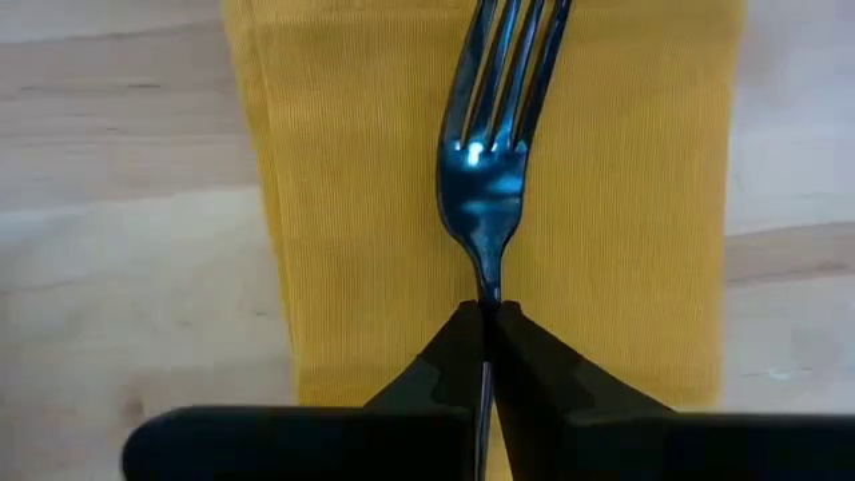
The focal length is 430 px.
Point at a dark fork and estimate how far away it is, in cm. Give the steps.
Position in the image: (485, 144)
Edge pixels: (439, 141), (525, 162)
Span in pixels = √((525 − 439)² + (162 − 141)²) = 89 px
Actual span ≈ 2.2 cm
Distance = focal length × actual span / span in pixels = 430 × 2.2 / 89 = 10.6 cm
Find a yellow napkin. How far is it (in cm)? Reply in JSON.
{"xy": [345, 62], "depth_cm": 11.4}
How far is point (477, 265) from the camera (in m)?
0.108
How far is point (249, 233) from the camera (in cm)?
11.9
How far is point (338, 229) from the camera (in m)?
0.120
